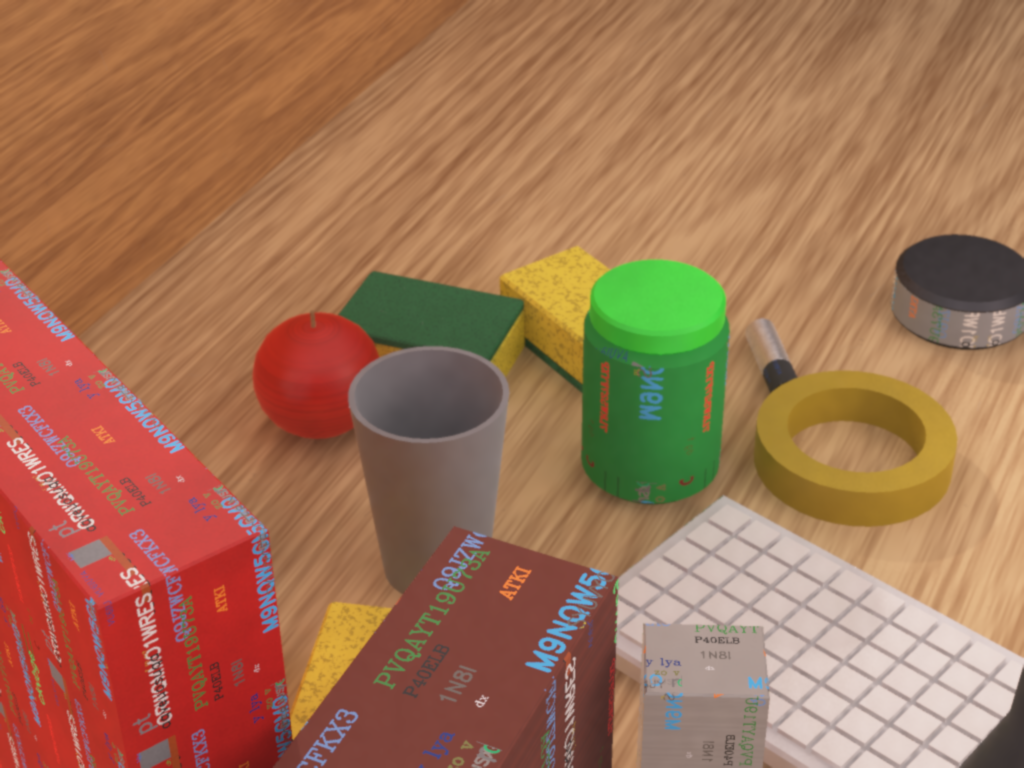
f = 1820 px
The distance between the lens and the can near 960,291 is 43.2in.
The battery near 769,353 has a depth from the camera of 42.4in.
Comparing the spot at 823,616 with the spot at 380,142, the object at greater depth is the spot at 380,142.
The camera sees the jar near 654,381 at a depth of 36.9in.
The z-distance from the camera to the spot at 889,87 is 54.5in.
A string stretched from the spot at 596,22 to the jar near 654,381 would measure 24.2in.
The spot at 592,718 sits 25.7in from the camera.
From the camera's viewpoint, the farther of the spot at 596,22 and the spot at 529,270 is the spot at 596,22.
